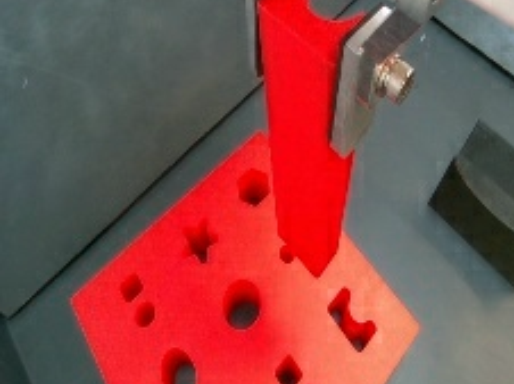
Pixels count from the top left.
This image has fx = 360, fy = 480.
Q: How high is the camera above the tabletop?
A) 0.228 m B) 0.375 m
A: B
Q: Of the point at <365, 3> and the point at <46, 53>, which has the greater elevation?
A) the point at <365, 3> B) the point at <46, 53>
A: B
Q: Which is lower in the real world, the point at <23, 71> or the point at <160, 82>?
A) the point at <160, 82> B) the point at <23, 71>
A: A
